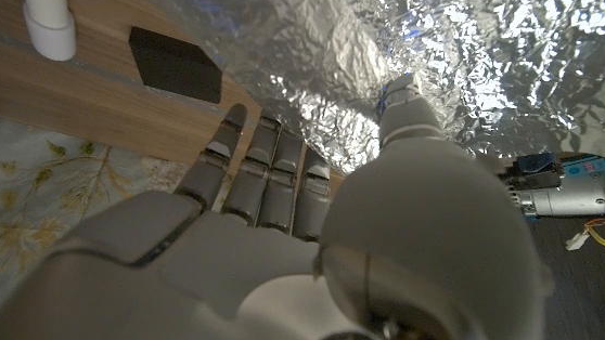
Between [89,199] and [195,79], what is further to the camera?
[89,199]

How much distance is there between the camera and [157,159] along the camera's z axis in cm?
54.3

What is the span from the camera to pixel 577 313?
4.281 ft

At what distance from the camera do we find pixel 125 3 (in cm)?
22.2

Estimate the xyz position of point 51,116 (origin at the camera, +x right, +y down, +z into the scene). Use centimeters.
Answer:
(-44.4, -8.7, 40.6)

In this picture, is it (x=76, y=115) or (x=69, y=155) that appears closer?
(x=76, y=115)

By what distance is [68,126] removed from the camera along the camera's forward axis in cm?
43.4

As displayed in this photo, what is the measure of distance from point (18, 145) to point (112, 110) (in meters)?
0.23

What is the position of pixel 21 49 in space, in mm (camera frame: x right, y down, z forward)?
(-340, -135, 277)

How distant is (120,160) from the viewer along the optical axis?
19.99 inches

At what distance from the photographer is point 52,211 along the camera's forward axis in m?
0.43

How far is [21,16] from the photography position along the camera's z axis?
24.0 cm

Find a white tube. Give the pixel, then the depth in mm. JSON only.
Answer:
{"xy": [47, 13], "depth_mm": 202}

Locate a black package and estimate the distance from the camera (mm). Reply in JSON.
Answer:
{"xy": [174, 64], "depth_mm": 259}

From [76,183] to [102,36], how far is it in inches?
13.68

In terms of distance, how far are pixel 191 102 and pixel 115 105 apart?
0.432 feet

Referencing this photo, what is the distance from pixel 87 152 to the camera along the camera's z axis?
486mm

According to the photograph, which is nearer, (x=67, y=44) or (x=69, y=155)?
(x=67, y=44)

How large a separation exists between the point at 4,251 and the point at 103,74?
35.6 cm
